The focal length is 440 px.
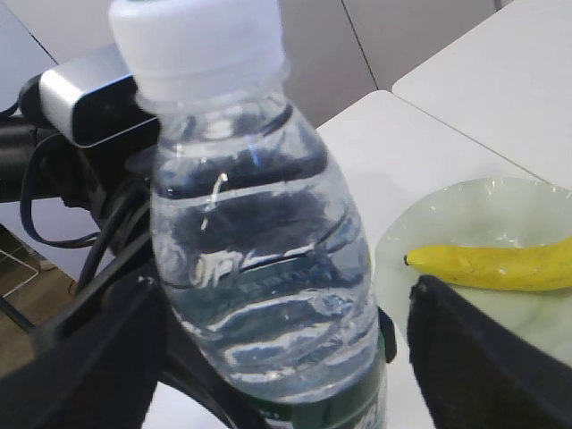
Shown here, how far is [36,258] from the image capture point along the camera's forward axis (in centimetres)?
256.5

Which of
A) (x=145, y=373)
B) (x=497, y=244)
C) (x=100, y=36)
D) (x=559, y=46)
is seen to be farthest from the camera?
(x=100, y=36)

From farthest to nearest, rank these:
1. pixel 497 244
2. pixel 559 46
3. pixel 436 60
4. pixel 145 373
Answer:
pixel 436 60
pixel 559 46
pixel 497 244
pixel 145 373

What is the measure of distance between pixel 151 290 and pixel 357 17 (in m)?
1.37

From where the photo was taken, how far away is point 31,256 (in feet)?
8.60

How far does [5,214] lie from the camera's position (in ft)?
3.98

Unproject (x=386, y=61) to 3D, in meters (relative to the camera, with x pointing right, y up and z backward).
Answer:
(0.321, 0.443, -1.433)

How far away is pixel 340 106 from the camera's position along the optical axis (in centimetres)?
146.6

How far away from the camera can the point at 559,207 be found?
17.22 inches

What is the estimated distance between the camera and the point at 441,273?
46.2cm

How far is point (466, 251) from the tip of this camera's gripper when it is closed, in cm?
38.6

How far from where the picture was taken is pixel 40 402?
2.56 inches

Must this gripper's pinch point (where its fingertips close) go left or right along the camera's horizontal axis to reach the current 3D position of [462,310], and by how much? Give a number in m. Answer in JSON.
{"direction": "right", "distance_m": 0.039}

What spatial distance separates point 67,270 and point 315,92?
0.93 m

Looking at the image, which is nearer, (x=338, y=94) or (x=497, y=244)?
(x=497, y=244)

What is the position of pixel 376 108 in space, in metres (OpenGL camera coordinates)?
(0.161, 0.161, -0.796)

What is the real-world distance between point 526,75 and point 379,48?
31.32 inches

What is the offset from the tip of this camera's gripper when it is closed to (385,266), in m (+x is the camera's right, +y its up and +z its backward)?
(0.109, -0.052, -0.365)

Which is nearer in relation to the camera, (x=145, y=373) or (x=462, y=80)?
(x=145, y=373)

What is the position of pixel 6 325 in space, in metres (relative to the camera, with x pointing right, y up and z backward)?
(-1.493, -0.683, -2.346)

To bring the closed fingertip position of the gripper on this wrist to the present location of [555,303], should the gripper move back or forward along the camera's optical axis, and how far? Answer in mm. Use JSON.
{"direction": "forward", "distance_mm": 291}

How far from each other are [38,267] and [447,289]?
289.0 centimetres

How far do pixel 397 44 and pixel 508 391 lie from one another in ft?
4.81

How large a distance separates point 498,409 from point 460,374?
0.049 ft

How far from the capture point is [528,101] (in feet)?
2.05

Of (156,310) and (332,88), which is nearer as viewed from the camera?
(156,310)

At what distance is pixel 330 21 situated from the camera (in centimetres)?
130.9
